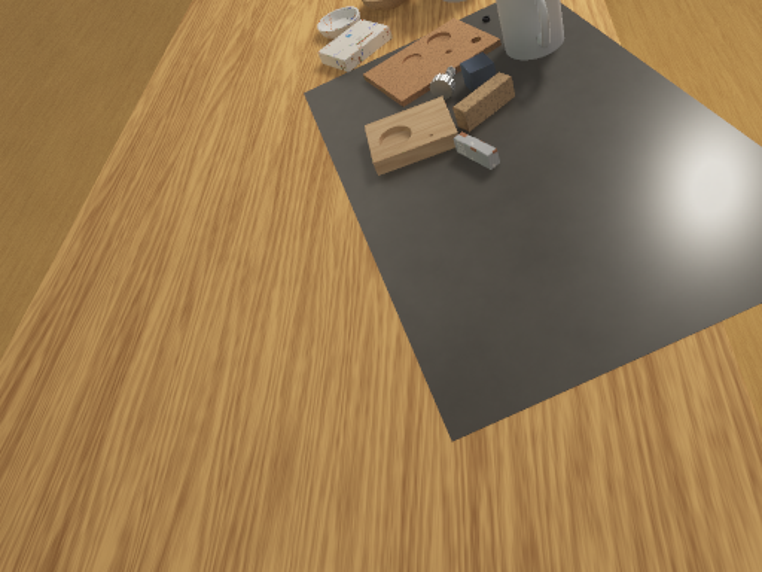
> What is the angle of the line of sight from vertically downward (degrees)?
Approx. 45 deg
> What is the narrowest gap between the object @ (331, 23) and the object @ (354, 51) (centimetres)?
Approx. 2 cm
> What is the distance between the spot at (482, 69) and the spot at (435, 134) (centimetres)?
Approx. 11 cm
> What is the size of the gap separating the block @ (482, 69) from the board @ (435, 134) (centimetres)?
Approx. 4 cm
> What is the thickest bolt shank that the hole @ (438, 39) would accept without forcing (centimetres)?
Approx. 3 cm
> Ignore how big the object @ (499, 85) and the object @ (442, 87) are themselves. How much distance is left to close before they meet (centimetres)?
Approx. 4 cm
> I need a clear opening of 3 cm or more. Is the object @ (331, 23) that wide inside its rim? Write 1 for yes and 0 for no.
1
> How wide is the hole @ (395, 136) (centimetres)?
Approx. 4 cm
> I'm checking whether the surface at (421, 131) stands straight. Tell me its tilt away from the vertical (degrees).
Approx. 90 deg
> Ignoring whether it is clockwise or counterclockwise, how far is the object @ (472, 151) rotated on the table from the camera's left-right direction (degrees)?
Approx. 54 deg
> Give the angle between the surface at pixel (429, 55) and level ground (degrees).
Approx. 1 deg
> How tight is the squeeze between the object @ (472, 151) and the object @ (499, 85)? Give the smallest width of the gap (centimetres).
Approx. 2 cm
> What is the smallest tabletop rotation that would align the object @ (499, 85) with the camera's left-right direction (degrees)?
Approx. 37 deg
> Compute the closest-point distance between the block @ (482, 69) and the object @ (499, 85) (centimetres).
Approx. 2 cm
